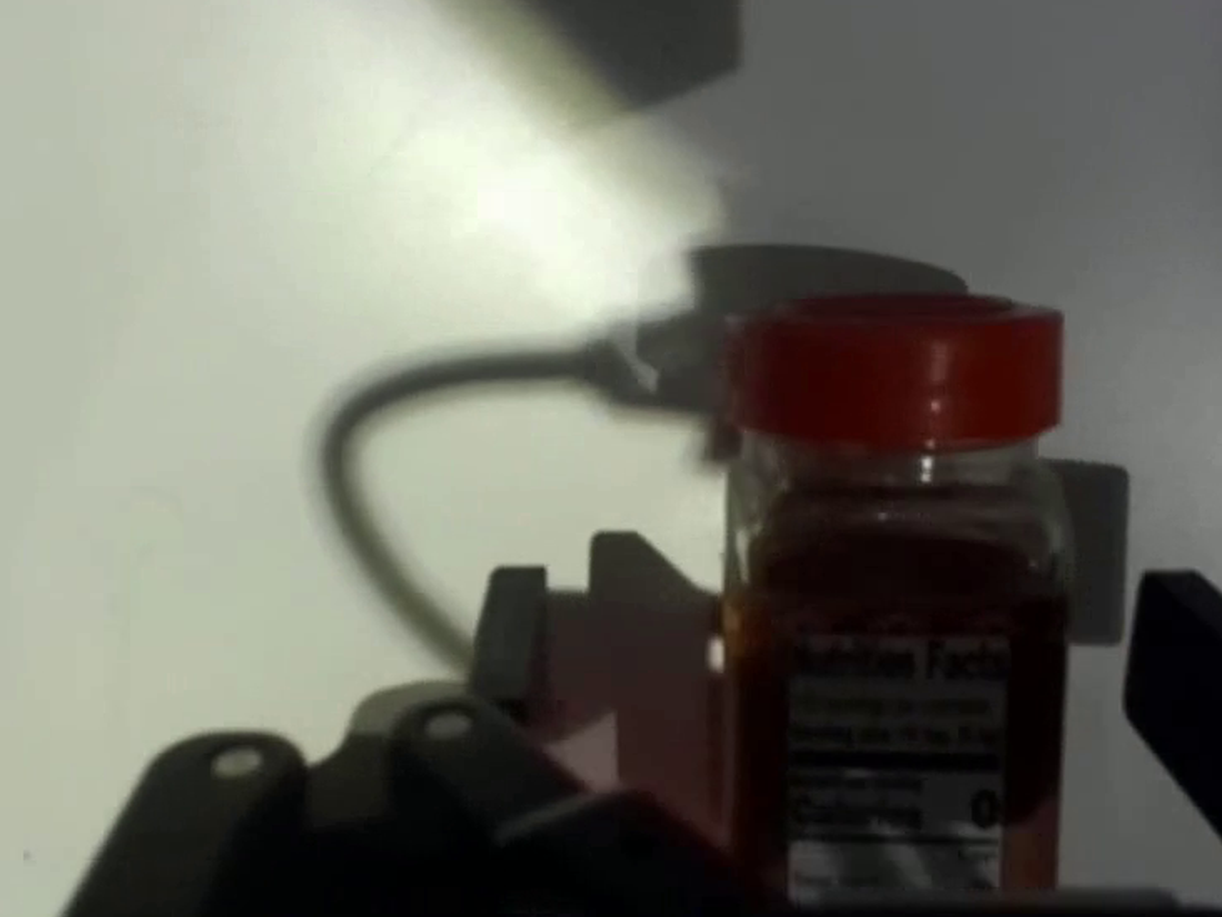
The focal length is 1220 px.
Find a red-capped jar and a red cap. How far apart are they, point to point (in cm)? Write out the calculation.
Red-capped jar: at (897, 582), depth: about 15.0 cm
Red cap: at (888, 373), depth: about 14.8 cm
Difference in the image plane: about 2.6 cm
Depth difference = 15.0 - 14.8 = 0.2 cm
Straight-line distance = sqrt(difference in the image plane^2 + depth difference^2) = sqrt(2.6^2 + 0.2^2) = 2.6 cm
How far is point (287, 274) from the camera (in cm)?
19.5
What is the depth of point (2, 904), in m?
0.224
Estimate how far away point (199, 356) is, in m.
0.200
